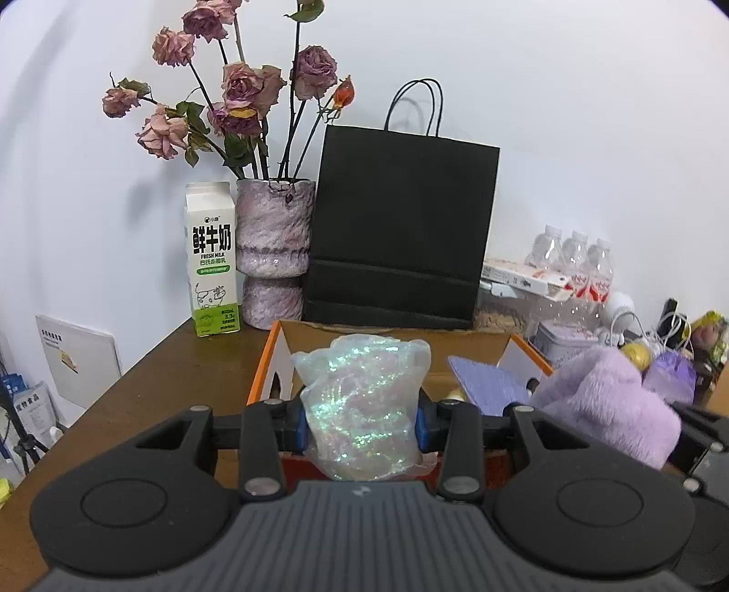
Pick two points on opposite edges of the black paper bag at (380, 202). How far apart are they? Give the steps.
Physical span ≈ 25.1 cm
Opposite edges: (316, 193), (491, 218)
Apparent span = sqrt((491 - 316)^2 + (218 - 193)^2) = 177 px
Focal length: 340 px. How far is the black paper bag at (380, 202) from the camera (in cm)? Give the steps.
Depth = focal length * physical span / apparent span = 340 * 25.1 / 177 = 48.2 cm
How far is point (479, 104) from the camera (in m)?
0.492
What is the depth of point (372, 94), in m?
0.502
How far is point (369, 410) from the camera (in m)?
0.108
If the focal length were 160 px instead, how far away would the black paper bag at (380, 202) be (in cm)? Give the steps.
Depth = focal length * physical span / apparent span = 160 * 25.1 / 177 = 22.7 cm
